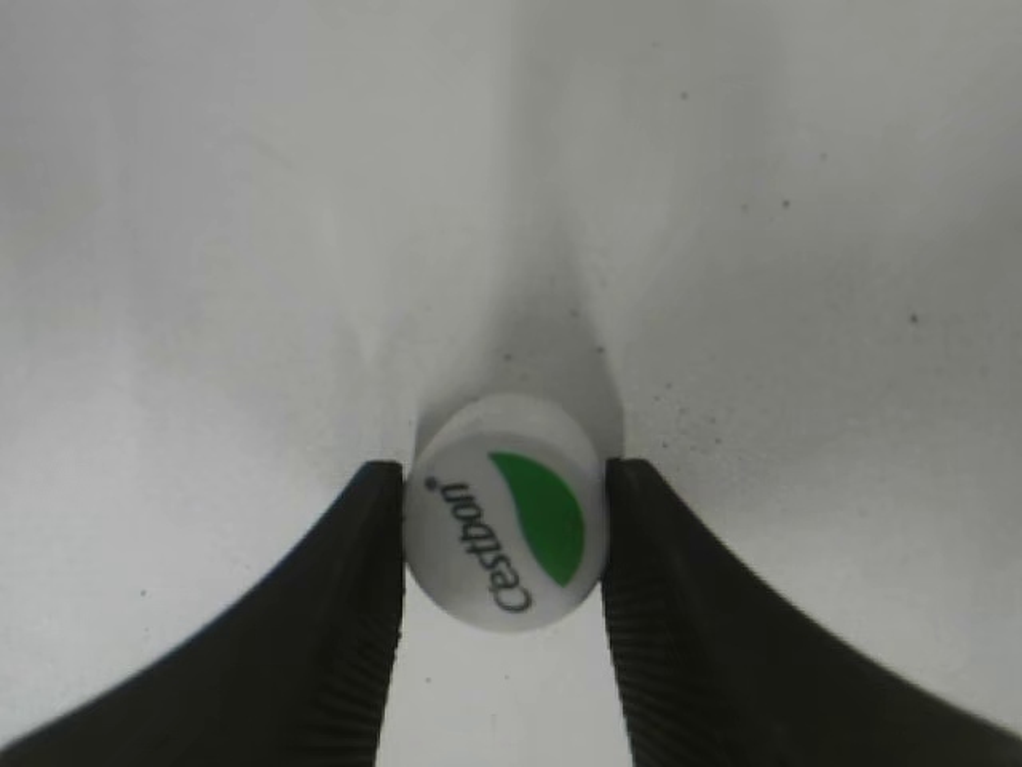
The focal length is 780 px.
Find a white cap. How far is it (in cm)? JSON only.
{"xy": [507, 534], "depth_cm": 10.9}
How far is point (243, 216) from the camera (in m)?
0.12
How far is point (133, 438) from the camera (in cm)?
12.8
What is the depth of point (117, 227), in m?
0.12
